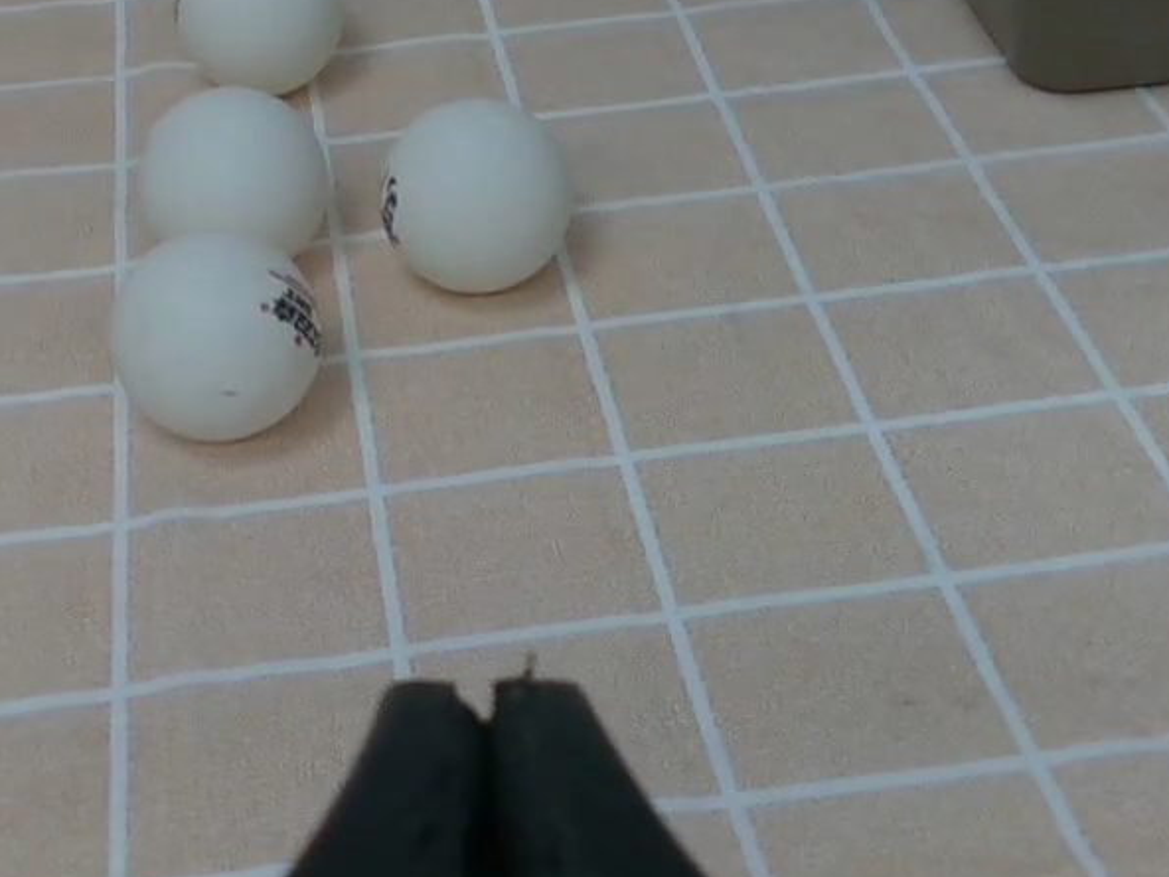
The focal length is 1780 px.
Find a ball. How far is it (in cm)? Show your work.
Pixel: (480, 178)
Opposite edges: (478, 99), (478, 293)
Apparent size = 293 - 99 = 194 px
Actual size: about 4.0 cm
Distance from the camera = focal length * actual size / apparent size = 1780 * 4.0 / 194 = 36.7 cm
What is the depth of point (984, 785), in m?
0.28
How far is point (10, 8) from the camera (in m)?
0.48
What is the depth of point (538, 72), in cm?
44.3
